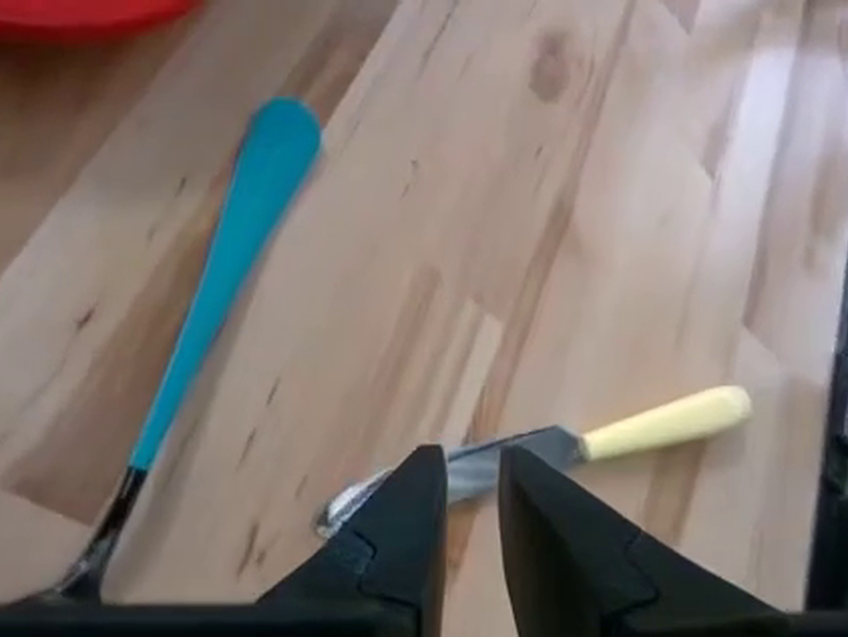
- Please report the left/right offset of the knife at (712, 410) from the gripper.
- 11.2 cm right
- Along the approach direction, how far is the blue-handled metal spoon at (284, 133) past the fingertips?
- ~10.0 cm
- Tell me which way, left or right, the TCP should go for the blue-handled metal spoon at (284, 133).
- left
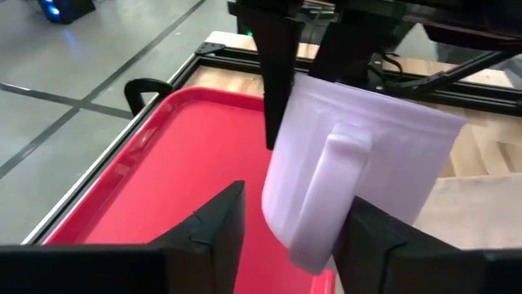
- Please report the left/right offset of the red tray at (194, 149) from the gripper.
- 13.0 cm left
- Along the approach direction, how far is the red tray at (194, 149) past the fingertips?
- ~33.7 cm
